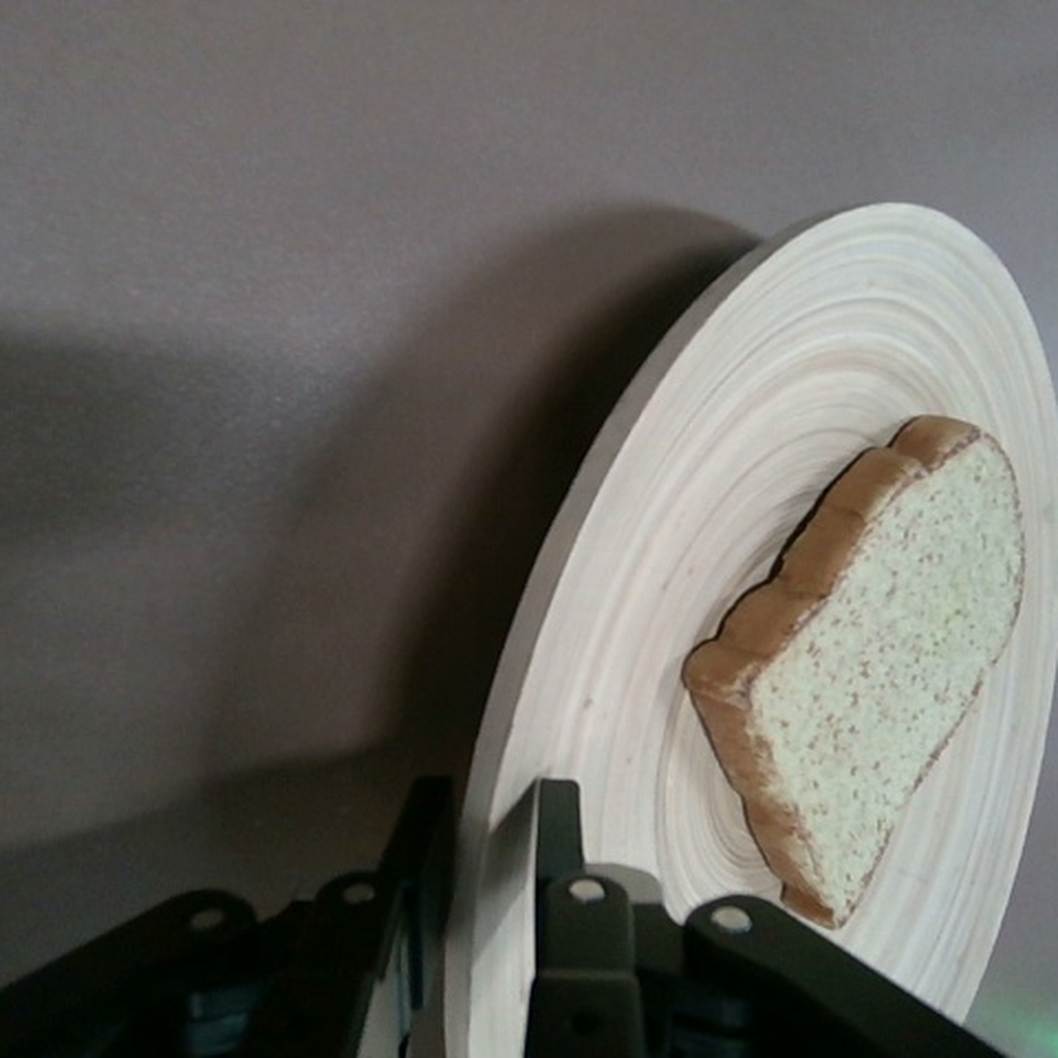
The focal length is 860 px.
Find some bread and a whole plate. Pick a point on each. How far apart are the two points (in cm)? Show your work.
Bread: at (843, 671), depth ≈ 23.7 cm
Whole plate: at (873, 320), depth ≈ 22.2 cm
Offset in the image plane ≈ 9.4 cm
Depth offset = 23.7 - 22.2 = 1.5 cm
Total distance = √(offset in the image plane² + depth offset²) = √(9.4² + 1.5²) = 9.5 cm
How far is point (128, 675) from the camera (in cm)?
13.8
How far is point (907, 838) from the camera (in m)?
0.31
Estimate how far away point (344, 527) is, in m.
0.16
